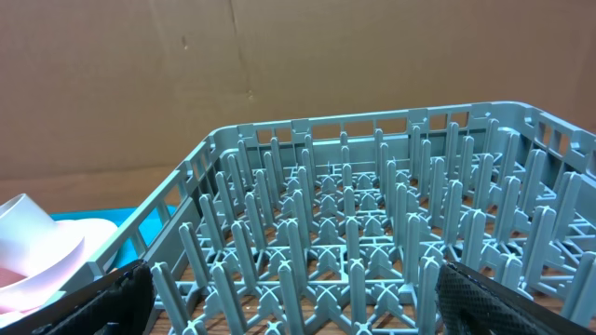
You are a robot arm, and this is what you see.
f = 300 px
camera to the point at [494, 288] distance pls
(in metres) 0.072
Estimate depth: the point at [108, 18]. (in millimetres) 545
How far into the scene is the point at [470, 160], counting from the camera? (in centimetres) 40.4
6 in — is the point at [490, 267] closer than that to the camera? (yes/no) No
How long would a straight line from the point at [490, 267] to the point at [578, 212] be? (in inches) 5.6
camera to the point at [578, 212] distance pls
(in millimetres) 336
